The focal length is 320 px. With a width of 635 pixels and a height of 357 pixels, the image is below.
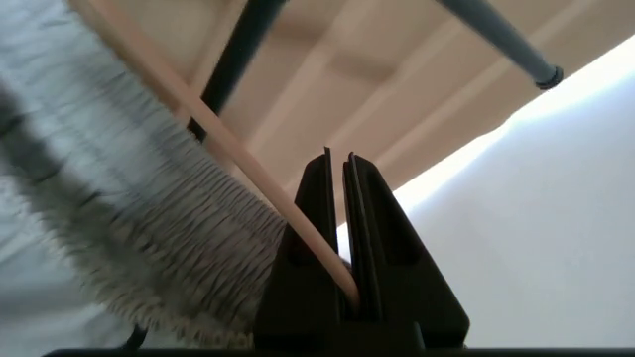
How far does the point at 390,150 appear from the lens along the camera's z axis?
35.41 inches
